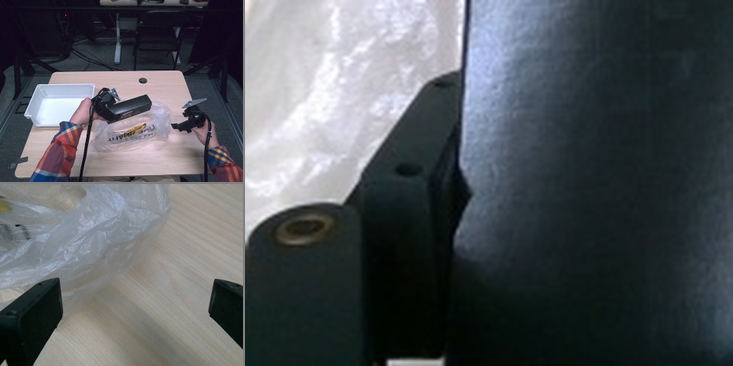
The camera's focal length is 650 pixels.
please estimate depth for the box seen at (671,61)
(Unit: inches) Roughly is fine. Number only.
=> 3
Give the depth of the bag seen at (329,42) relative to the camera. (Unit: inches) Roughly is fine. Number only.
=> 8
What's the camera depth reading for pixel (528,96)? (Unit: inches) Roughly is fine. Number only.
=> 3
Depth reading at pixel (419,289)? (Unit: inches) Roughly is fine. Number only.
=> 3
